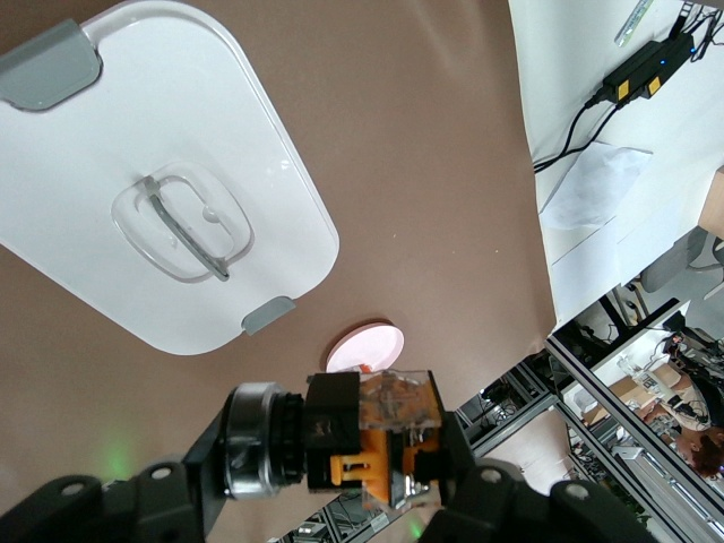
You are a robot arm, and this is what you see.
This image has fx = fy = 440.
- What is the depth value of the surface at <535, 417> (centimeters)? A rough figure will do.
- 195cm.
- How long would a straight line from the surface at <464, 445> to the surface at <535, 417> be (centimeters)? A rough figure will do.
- 204cm.
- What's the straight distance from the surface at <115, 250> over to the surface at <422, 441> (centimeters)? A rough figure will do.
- 35cm.
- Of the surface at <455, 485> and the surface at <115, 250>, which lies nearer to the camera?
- The surface at <455, 485>.
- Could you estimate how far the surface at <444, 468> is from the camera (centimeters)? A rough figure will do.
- 13cm.
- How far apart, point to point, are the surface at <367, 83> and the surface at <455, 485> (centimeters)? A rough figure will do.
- 53cm.
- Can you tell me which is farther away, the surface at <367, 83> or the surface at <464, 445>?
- The surface at <367, 83>.
